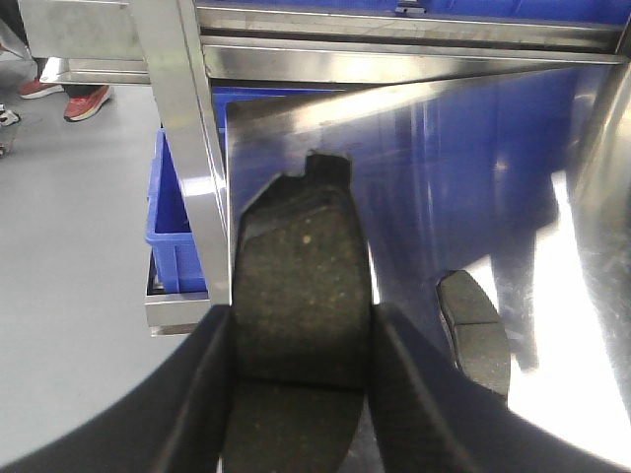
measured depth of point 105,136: 2.10 m.
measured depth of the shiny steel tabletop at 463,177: 0.48 m.
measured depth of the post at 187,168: 0.64 m.
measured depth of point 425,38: 0.64 m.
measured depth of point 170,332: 1.03 m.
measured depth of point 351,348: 0.11 m.
